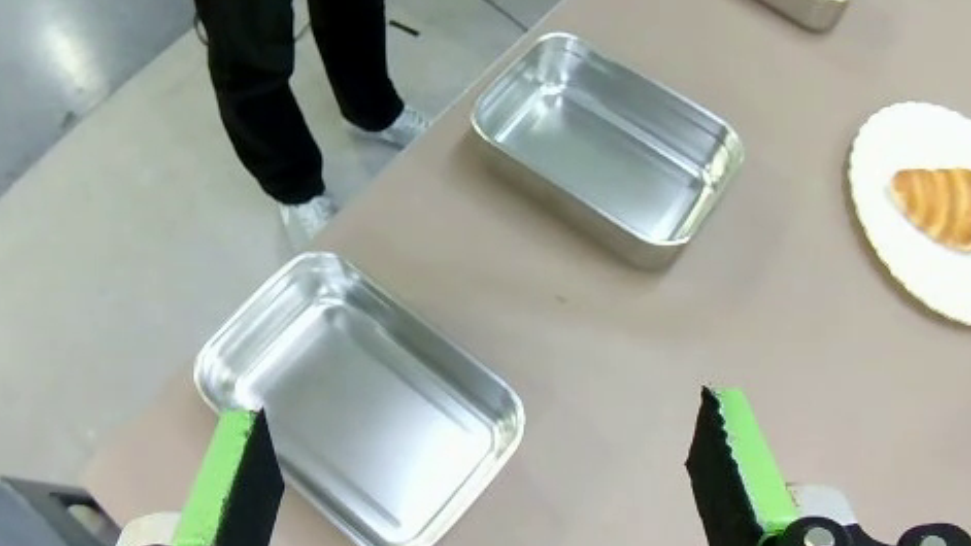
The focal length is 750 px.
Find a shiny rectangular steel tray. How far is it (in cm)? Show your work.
Position in the image: (394, 427)
Endpoints: (250, 301), (474, 502)
Size in the image = √((474 − 250)² + (502 − 301)²) = 301 px
Physical size ≈ 18.7 cm
Distance = focal length × physical size ÷ size in the image = 750 × 18.7 ÷ 301 = 46.6 cm
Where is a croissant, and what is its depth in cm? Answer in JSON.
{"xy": [957, 209], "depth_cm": 51.4}
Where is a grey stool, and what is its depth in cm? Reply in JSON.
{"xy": [5, 524], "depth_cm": 85.4}
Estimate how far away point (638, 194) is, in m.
0.556
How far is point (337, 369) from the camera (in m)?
0.490
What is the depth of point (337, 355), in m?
0.495
